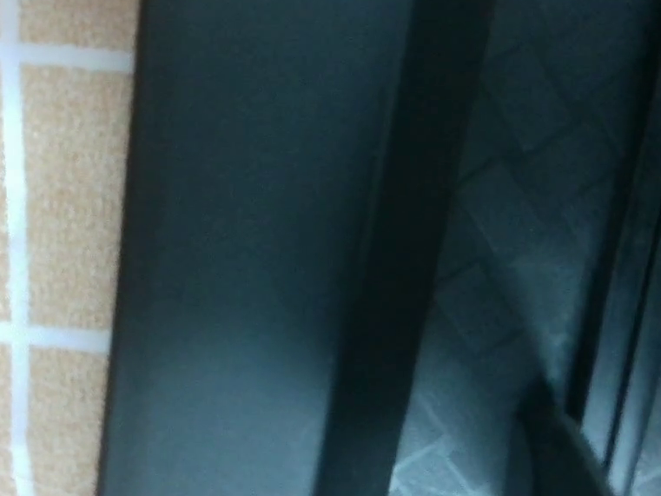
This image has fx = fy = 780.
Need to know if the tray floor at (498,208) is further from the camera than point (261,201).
yes
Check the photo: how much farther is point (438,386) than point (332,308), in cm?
roughly 3.5 centimetres
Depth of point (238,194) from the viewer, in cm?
roughly 7.1 centimetres
